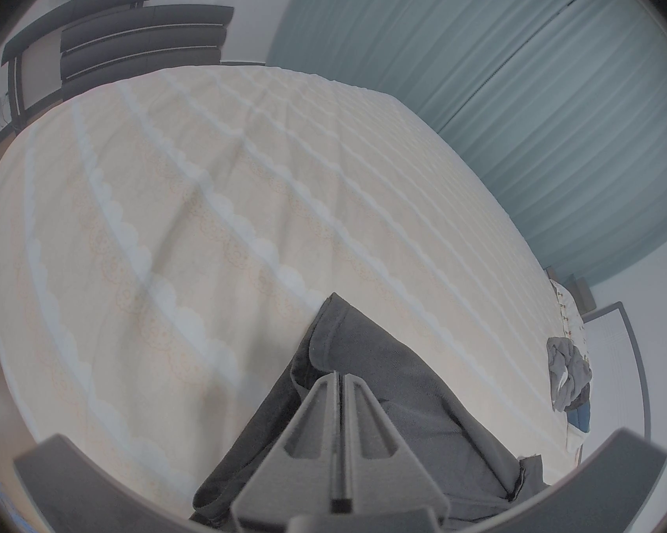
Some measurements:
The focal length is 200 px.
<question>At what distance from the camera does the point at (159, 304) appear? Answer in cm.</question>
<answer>10.6 centimeters</answer>
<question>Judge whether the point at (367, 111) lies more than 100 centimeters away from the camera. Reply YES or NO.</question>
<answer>NO</answer>
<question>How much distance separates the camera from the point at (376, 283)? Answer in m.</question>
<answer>0.198 meters</answer>
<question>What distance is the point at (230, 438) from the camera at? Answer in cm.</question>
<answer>9.0 centimeters</answer>
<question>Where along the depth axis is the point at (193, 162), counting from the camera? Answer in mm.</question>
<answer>163 millimeters</answer>
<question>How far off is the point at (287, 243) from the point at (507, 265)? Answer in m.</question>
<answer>0.584 meters</answer>
